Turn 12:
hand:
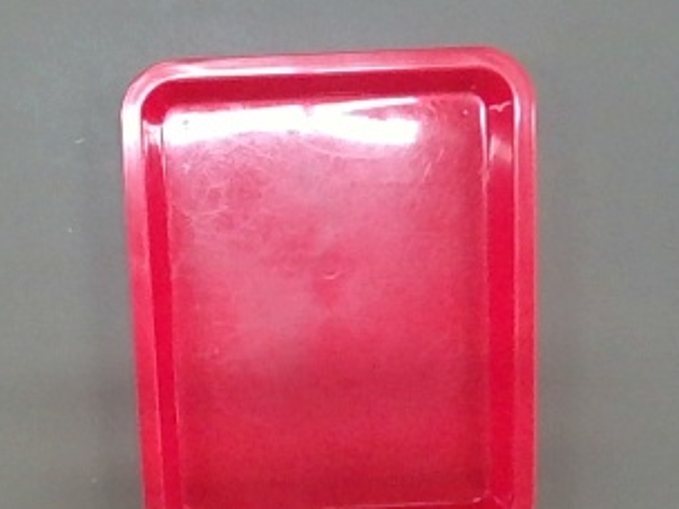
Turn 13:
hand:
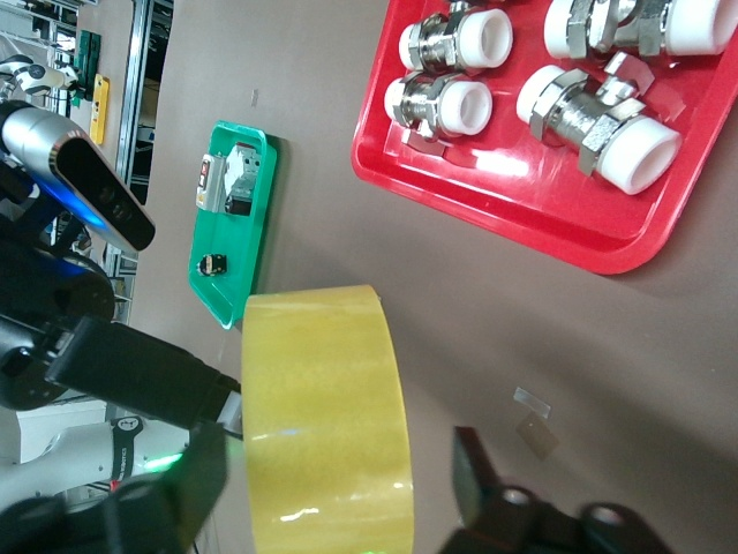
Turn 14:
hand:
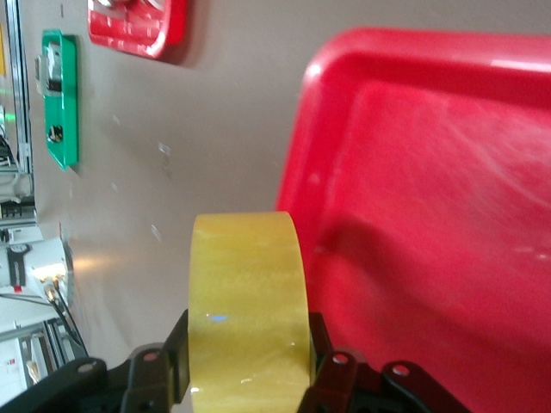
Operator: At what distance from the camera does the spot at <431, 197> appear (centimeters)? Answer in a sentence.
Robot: Relative to the camera, the spot at <431, 197> sits at a depth of 19.2 centimeters.
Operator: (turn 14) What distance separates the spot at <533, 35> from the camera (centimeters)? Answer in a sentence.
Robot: The spot at <533, 35> appears at a camera distance of 15.3 centimeters.
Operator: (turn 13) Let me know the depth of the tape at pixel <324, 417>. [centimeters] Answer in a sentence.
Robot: Seen from the camera, the tape at pixel <324, 417> lies at a depth of 13.7 centimeters.
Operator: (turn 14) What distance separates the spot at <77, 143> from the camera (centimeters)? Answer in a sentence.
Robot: In camera coordinates, the spot at <77, 143> has a depth of 83.0 centimeters.
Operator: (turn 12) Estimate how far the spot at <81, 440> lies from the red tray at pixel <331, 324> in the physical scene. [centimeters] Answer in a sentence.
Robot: A string stretched from the red tray at pixel <331, 324> to the spot at <81, 440> would measure 19.4 centimeters.
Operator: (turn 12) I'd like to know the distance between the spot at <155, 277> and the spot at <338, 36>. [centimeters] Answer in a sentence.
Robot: From the spot at <155, 277> to the spot at <338, 36> it is 20.0 centimeters.
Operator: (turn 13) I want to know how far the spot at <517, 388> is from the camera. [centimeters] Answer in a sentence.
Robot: Looking through the camera, the spot at <517, 388> is about 35.5 centimeters away.
